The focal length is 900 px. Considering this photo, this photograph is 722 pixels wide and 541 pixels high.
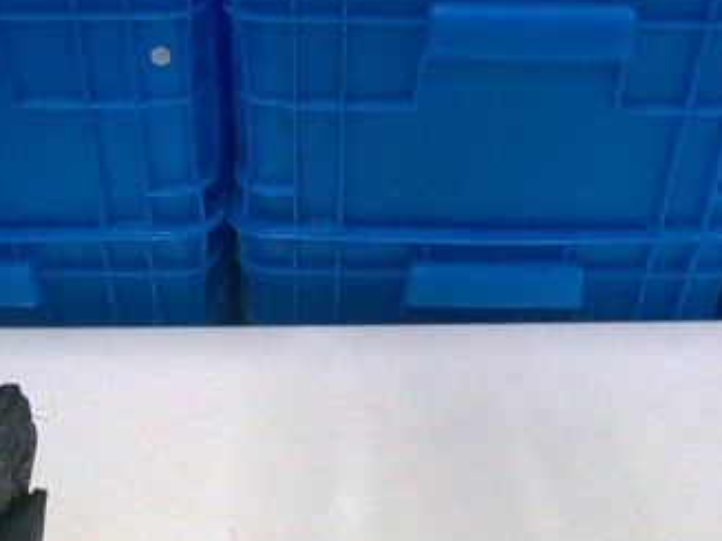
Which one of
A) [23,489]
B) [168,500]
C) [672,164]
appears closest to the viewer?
[23,489]

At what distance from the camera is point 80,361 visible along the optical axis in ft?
1.630

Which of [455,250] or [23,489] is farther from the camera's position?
[455,250]

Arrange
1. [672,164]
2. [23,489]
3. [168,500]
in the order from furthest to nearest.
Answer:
1. [672,164]
2. [168,500]
3. [23,489]

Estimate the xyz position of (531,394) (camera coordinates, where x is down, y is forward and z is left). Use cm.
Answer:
(6.6, 48.7, -9.0)

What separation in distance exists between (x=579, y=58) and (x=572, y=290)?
0.146m

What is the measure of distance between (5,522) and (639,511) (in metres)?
0.382

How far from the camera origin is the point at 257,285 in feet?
1.794

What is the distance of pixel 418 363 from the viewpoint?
19.86 inches

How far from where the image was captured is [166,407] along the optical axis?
470 mm

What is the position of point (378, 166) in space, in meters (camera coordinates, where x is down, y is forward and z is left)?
(-0.059, 0.499, -0.009)

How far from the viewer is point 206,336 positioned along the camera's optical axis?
1.704 ft

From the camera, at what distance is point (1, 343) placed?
50.7 centimetres

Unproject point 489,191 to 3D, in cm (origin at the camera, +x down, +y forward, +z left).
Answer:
(-4.6, 51.1, -7.2)

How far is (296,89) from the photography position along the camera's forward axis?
46.8 centimetres

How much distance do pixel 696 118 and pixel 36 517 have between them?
457 mm

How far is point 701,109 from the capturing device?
48.4 cm

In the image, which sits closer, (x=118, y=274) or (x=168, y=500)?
(x=168, y=500)

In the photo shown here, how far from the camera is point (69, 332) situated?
1.697ft

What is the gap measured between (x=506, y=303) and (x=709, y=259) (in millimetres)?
126

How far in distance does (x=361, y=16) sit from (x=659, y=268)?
0.789ft

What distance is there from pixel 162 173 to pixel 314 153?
0.086 m

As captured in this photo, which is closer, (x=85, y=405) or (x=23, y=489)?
(x=23, y=489)
